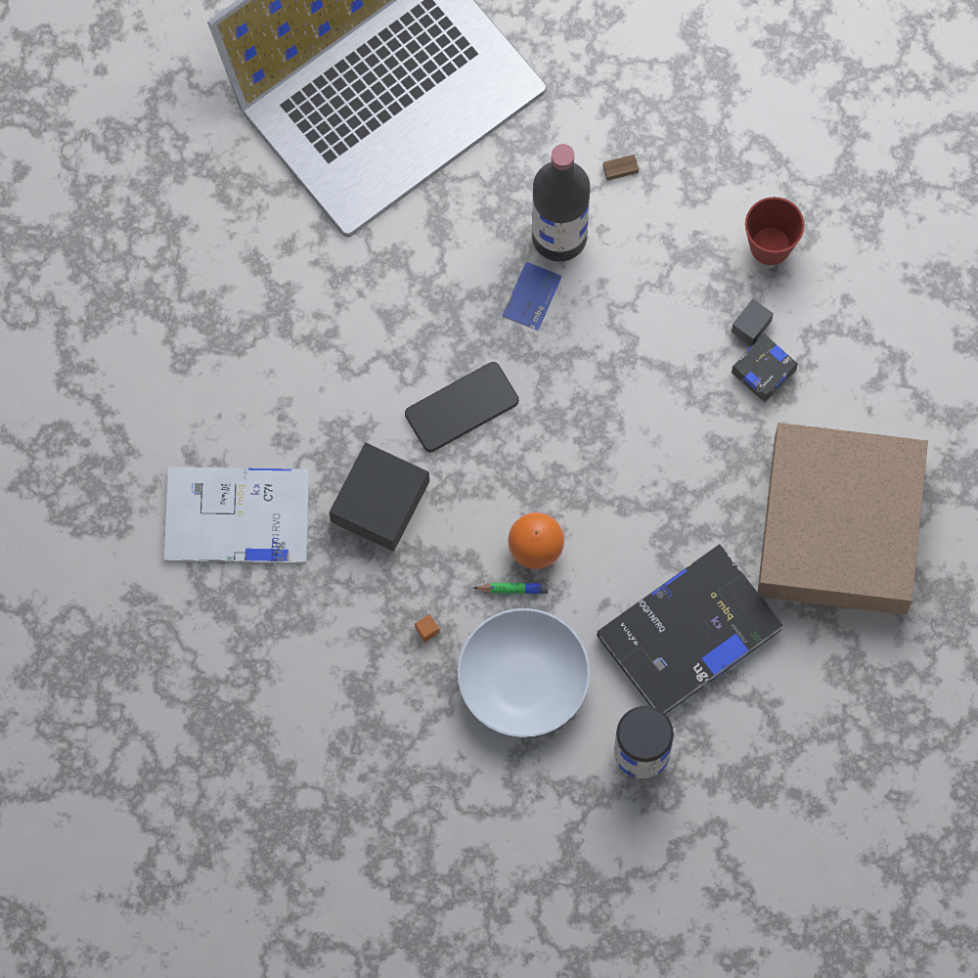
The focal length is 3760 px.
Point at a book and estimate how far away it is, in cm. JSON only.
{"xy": [689, 630], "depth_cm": 496.1}
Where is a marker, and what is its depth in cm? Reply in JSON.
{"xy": [514, 588], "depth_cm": 499.2}
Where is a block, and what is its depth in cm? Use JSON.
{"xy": [620, 167], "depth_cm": 516.0}
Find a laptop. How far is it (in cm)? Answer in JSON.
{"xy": [370, 91], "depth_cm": 519.4}
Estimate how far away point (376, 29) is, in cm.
522.2
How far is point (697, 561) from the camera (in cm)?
498.8
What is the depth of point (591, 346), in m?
5.102
